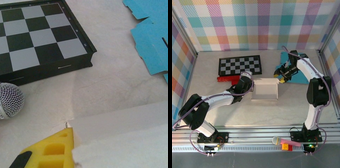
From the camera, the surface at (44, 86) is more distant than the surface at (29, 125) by 0.04 m.
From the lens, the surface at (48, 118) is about 0.21 m away.
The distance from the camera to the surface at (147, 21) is 0.34 m.
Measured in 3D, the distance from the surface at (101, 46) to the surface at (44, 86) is 0.15 m.
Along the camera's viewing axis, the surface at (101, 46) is 0.30 m out.
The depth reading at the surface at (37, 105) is 0.21 m.
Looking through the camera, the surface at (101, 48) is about 0.30 m away.
